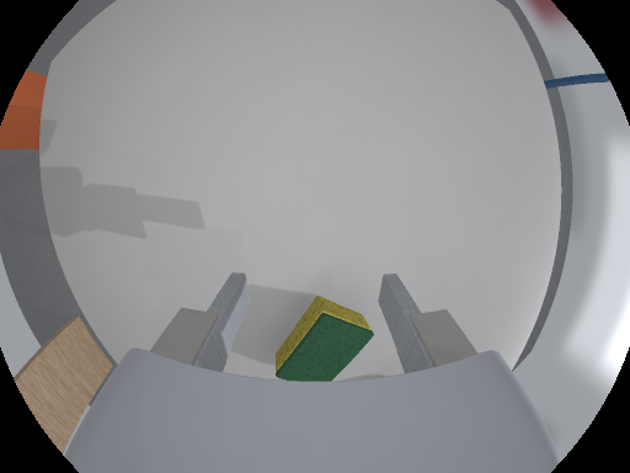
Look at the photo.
1. Compare the depth of the spot at (481, 166) and the spot at (137, 196). Which is farther?
The spot at (481, 166), it's more distant.
2. Does the gap between the lens and the sponge at (321, 343) exceed 3 in? Yes or no?
Yes
3. How far apart are the spot at (457, 205) and the sponge at (321, 343) in real space, point to point? [inches]
Looks like 7.6 in.
4. I need to know which of the spot at (457, 205) and the spot at (165, 197) is farther from the camera.
That would be the spot at (457, 205).
